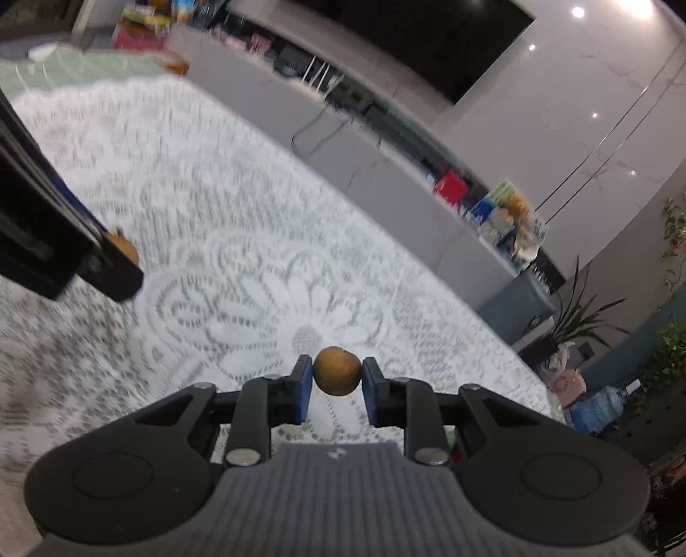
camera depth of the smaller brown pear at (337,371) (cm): 14
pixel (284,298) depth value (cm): 26
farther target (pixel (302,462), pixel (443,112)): pixel (443,112)
